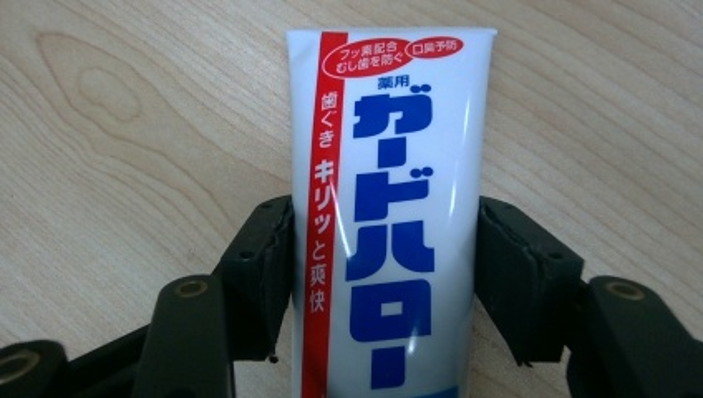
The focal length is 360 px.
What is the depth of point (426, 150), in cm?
8.8
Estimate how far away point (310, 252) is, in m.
0.08
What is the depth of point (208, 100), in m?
0.12
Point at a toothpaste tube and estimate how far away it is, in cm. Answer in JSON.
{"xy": [388, 85], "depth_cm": 9.3}
